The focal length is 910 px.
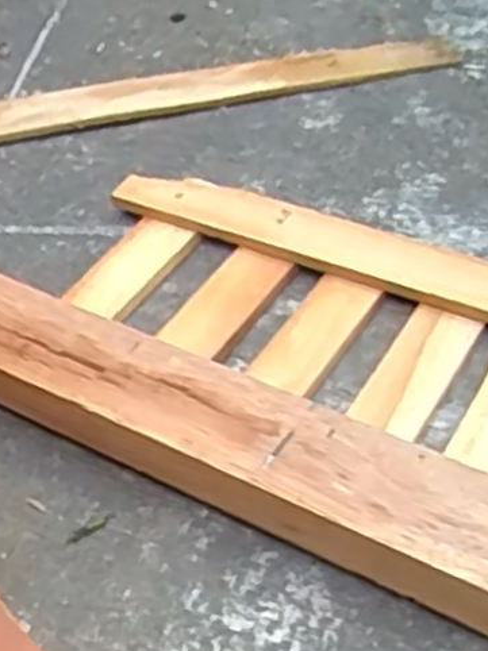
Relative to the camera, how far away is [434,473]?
394mm

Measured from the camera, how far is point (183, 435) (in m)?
0.42

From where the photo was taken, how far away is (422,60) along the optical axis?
0.75 meters

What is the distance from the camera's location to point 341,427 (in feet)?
1.37

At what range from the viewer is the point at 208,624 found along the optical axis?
0.40 m

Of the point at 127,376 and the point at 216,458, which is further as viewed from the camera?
the point at 127,376

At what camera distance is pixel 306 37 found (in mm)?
786

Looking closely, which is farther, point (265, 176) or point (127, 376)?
point (265, 176)

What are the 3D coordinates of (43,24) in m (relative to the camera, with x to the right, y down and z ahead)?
(-0.174, -0.261, 0.849)

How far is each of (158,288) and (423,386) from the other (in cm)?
17.9

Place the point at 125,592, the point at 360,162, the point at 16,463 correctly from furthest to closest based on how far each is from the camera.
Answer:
the point at 360,162 → the point at 16,463 → the point at 125,592

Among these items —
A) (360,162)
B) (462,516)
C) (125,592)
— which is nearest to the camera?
(462,516)

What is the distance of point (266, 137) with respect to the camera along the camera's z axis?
2.218ft

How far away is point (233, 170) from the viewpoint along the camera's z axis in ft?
2.18

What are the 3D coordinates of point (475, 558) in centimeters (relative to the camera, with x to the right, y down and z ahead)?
(9.5, 9.6, 36.2)

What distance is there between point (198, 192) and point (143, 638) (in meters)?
0.30

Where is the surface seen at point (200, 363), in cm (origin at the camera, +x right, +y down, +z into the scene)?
(-2.1, 2.0, 45.4)

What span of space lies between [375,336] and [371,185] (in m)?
0.15

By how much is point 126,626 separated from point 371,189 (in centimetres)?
34.6

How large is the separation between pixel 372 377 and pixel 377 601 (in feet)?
0.44

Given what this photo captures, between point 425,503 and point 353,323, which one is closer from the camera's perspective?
point 425,503

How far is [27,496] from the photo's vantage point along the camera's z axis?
46.7 centimetres

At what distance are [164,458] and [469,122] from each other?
1.264ft
